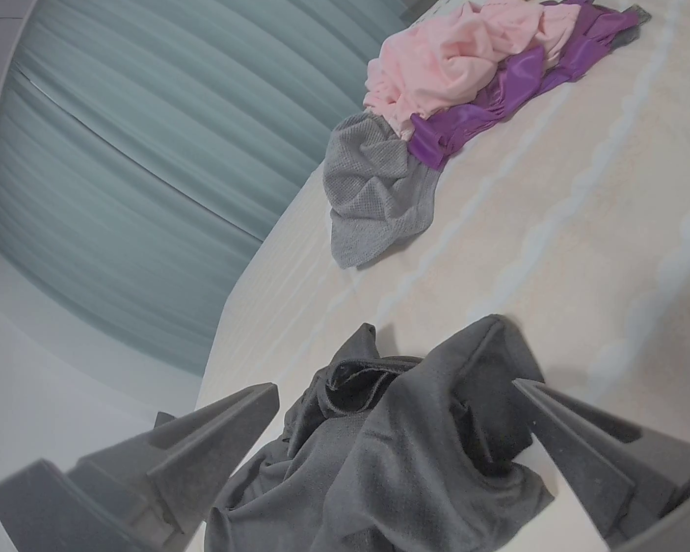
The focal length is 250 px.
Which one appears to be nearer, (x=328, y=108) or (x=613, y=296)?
(x=613, y=296)

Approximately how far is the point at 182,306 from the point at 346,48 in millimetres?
2010

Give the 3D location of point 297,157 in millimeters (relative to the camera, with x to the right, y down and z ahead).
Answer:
(-280, -647, 1333)

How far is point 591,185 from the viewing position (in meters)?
0.11

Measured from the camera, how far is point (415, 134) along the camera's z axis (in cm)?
24.2

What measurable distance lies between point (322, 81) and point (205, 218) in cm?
102.8

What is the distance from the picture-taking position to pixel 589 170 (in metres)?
0.11

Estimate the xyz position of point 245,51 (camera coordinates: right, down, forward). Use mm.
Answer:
(-547, -1098, 978)

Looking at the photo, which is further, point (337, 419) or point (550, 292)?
point (337, 419)

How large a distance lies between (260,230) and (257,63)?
93.6 cm

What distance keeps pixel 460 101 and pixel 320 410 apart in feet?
1.02

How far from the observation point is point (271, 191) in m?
1.43

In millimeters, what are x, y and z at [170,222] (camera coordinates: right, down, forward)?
(-1103, -314, 1438)

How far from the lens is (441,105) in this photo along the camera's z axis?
0.21 m

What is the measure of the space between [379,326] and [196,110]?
59.60 inches

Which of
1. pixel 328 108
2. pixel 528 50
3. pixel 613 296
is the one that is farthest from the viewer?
pixel 328 108

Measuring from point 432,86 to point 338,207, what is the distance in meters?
0.16

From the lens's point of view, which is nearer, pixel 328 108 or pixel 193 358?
pixel 328 108

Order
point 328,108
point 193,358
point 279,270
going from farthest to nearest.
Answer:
point 193,358, point 328,108, point 279,270

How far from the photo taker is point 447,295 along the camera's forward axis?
174mm

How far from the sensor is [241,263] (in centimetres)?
166.6

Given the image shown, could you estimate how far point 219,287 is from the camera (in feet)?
5.76

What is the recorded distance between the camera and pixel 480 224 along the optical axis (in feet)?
0.57
